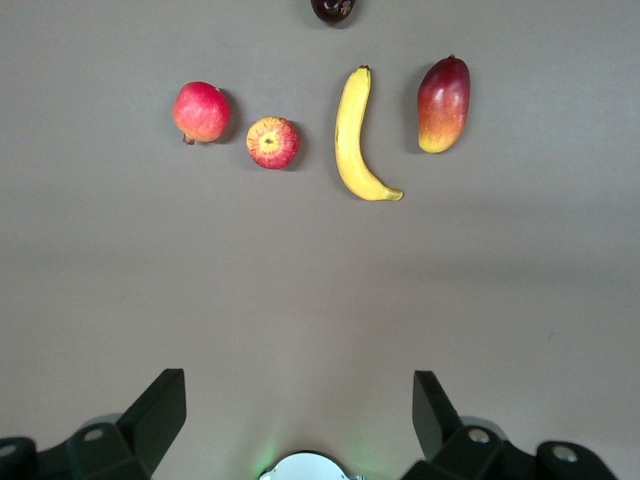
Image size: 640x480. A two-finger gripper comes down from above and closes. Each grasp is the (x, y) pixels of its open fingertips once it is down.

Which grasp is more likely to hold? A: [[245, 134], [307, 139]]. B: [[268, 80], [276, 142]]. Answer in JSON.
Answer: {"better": "A", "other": "finger_hits_object"}

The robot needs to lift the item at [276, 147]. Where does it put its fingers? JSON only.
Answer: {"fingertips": [[275, 175], [276, 110]]}

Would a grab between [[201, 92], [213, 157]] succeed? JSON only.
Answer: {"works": false, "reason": "finger_hits_object"}

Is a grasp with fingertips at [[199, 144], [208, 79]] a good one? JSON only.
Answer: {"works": true}

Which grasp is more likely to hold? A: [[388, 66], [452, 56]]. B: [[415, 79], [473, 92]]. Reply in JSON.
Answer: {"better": "B", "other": "finger_hits_object"}

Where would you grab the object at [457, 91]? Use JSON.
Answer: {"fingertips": [[409, 107], [474, 103]]}

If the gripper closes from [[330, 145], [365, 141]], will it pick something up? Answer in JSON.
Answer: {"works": true}

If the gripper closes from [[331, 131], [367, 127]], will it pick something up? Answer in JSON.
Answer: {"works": true}

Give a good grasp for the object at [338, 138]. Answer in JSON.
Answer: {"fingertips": [[328, 152], [368, 139]]}

